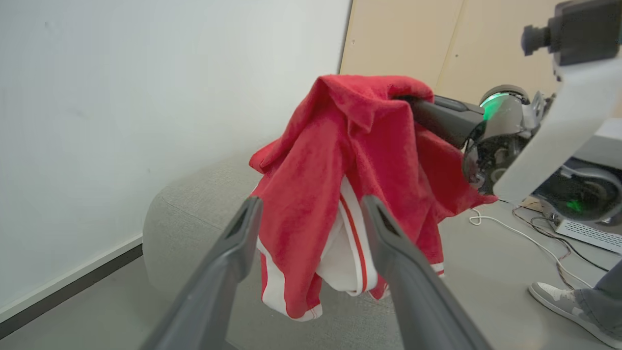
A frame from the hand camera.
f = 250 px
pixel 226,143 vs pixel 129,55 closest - pixel 129,55
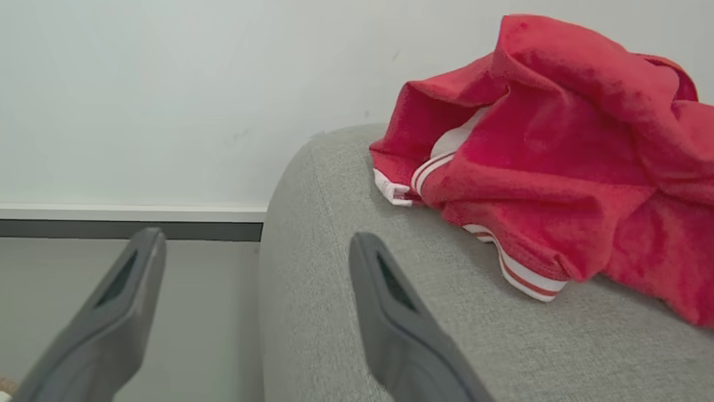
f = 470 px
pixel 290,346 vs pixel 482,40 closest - pixel 290,346
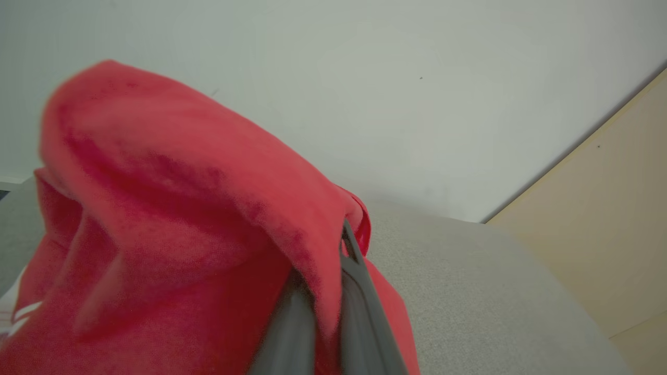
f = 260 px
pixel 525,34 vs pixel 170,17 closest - pixel 170,17
